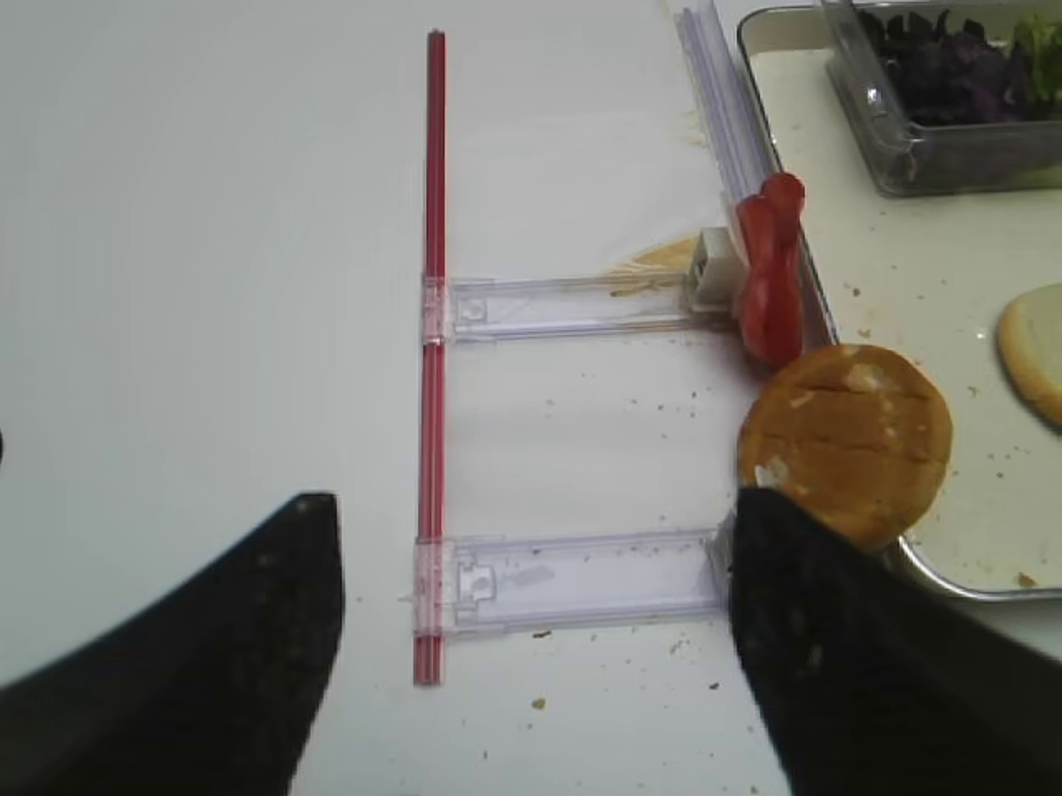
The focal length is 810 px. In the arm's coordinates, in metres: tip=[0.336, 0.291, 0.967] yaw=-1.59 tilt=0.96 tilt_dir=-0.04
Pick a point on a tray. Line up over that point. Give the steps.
Tray: at (916, 274)
Going straight down, the gripper lands at: (513, 758)
Offset right in the image ≈ 0.202 m
Offset up in the image ≈ 0.220 m
Image right, in the arm's axes = (cos(yaw), sin(yaw)) = (cos(-1.59), sin(-1.59)) = (-0.019, -1.000)
Image up, in the arm's axes = (-sin(yaw), cos(yaw)) = (1.000, -0.019)
Move = offset right × image right + offset up × image up = 0.202 × (-0.019, -1.000) + 0.220 × (1.000, -0.019) = (0.216, -0.206) m
New position = tip + move = (0.336, 0.291) + (0.216, -0.206) = (0.552, 0.085) m
Length of the move = √(0.216² + (-0.206)²) = 0.298 m
Lined up already (within 0.02 m)? 0.298 ≥ 0.02, so no
